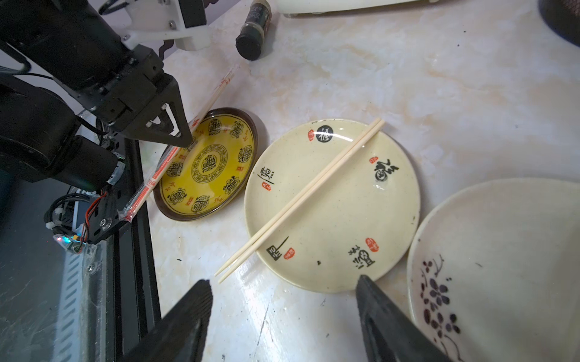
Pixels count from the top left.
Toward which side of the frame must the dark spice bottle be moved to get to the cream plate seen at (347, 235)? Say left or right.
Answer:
right
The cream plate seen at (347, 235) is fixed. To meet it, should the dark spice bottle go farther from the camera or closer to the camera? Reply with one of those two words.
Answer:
closer
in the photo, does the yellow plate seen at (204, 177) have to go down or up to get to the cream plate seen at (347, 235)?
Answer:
down
